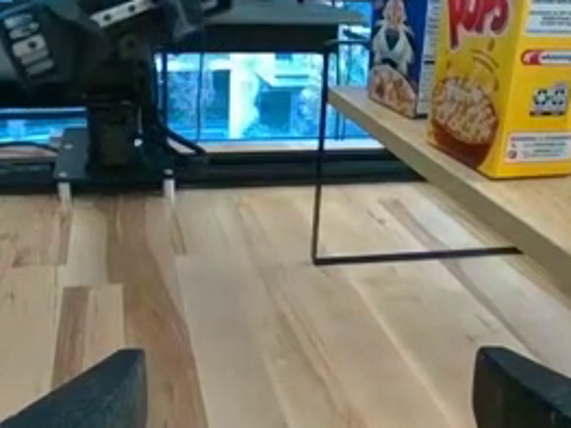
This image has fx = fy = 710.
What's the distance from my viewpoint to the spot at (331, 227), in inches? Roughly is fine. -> Roughly 26 inches from the viewpoint.
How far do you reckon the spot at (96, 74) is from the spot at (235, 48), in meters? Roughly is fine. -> It's about 0.50 meters.
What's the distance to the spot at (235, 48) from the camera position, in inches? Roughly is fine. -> 45 inches.
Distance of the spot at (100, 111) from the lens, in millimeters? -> Looks like 715 millimeters.
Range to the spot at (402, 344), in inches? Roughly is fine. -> Maybe 19 inches.
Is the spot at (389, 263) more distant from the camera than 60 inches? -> nope
